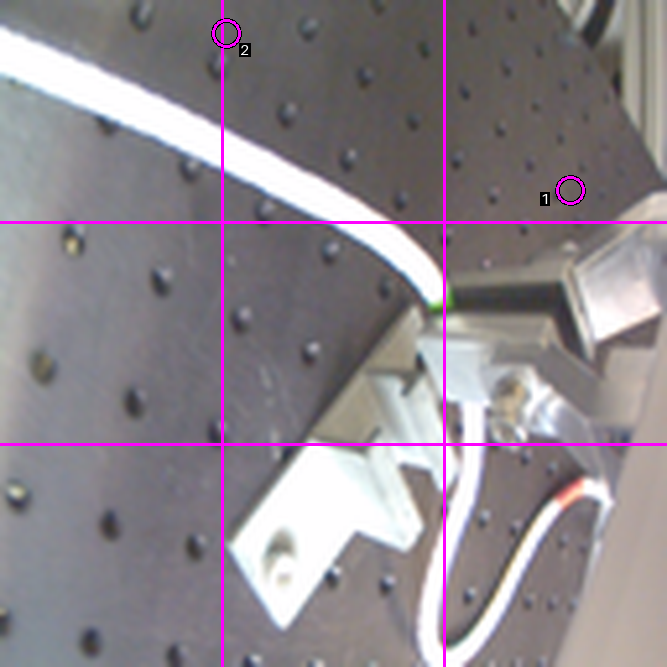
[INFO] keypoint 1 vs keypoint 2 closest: Keypoint 2
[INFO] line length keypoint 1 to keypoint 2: 18.3 cm
